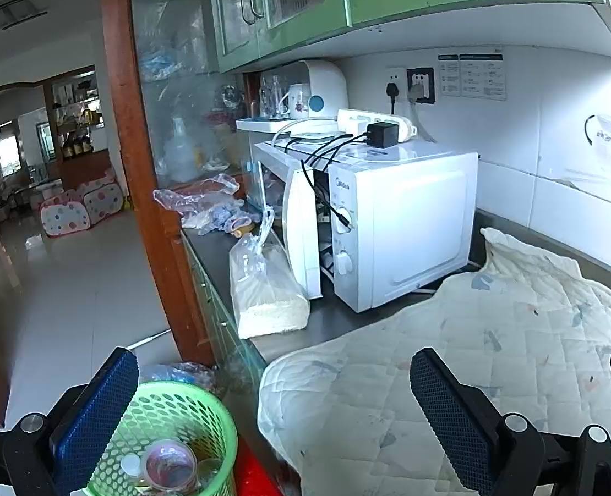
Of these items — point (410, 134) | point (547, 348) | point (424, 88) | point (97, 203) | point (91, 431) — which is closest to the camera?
point (91, 431)

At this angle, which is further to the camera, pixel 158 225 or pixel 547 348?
pixel 158 225

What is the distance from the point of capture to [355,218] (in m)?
0.49

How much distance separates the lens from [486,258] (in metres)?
0.67

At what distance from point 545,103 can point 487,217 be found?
27.3 centimetres

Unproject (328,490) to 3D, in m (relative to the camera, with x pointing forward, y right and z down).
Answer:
(0.311, 0.032, 0.272)

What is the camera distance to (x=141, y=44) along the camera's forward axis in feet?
2.94

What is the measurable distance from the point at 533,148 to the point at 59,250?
152.46 inches

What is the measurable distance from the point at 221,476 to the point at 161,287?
3.175ft

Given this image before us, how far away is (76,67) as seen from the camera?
3315mm

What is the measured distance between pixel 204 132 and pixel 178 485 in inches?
44.82

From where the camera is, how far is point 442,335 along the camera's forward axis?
1.632 ft

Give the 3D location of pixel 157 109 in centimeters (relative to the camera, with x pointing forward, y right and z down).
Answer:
(102.3, -50.2, -48.4)

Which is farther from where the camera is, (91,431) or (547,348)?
(547,348)

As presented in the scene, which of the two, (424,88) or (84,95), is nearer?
(424,88)

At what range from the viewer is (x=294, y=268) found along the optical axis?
0.57 meters

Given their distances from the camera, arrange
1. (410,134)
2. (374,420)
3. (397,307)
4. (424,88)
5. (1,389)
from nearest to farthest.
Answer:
(374,420) → (397,307) → (410,134) → (424,88) → (1,389)

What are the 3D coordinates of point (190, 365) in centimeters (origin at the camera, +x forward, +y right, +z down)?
(135.7, -49.4, 51.4)

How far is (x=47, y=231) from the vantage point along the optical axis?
3216mm

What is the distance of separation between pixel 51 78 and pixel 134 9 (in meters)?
3.99

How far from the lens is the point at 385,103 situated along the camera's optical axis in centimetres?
83.0

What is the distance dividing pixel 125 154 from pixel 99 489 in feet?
3.20

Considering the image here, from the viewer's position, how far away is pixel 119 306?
194.9 cm
